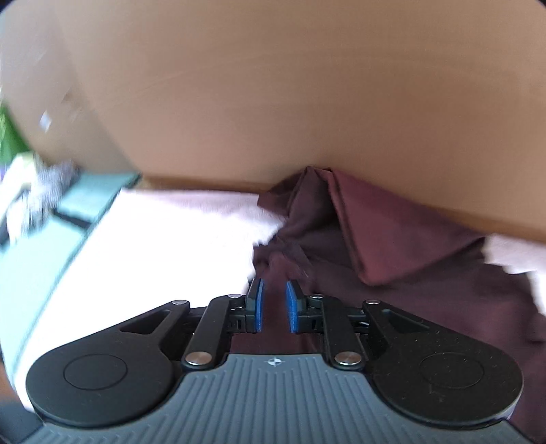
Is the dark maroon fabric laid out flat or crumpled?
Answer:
It is crumpled, with folds and raised creases.
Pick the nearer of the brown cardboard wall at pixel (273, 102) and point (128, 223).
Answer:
brown cardboard wall at pixel (273, 102)
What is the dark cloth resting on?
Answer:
It is resting on a white surface in front of a tan or brown panel.
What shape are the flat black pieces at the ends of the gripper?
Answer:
Round, like discs
